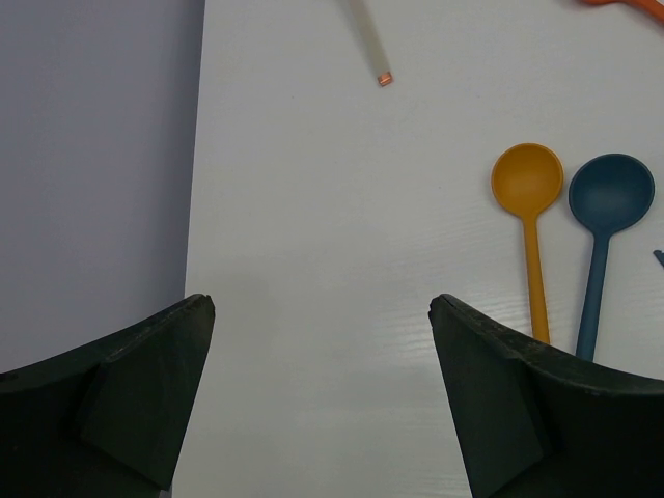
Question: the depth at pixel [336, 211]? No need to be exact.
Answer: 32 cm, roughly.

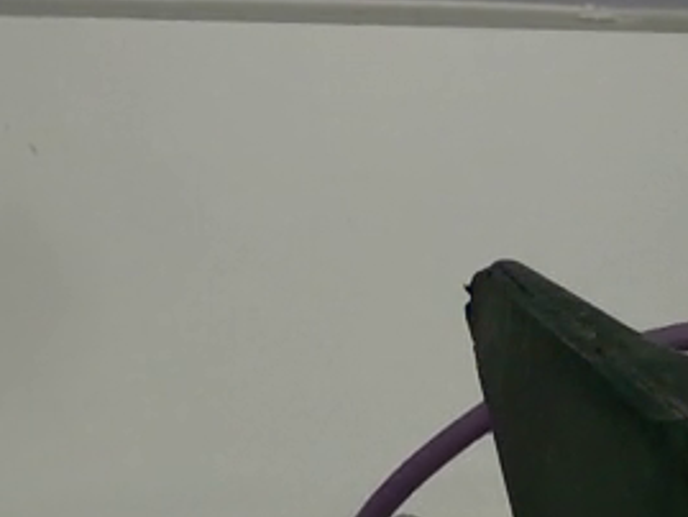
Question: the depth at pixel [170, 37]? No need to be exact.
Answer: 69 cm, roughly.

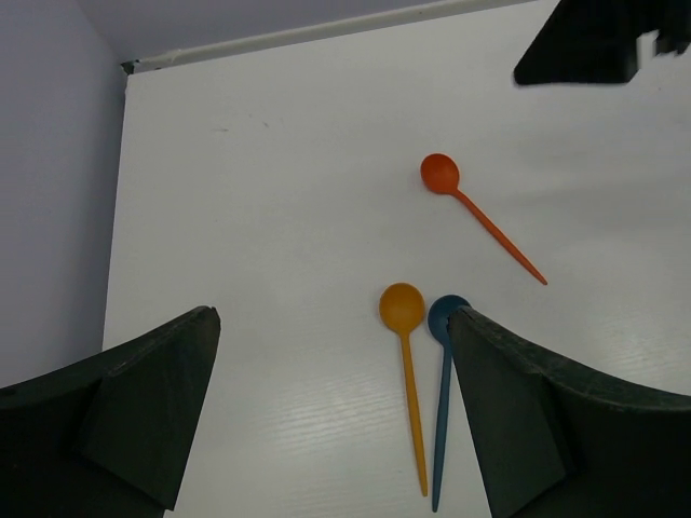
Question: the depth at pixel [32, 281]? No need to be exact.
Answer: 38 cm, roughly.

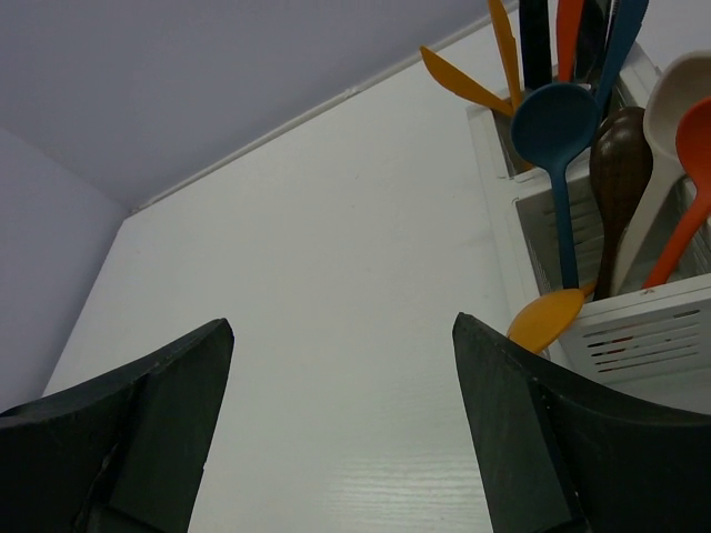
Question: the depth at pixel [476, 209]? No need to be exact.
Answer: 43 cm, roughly.

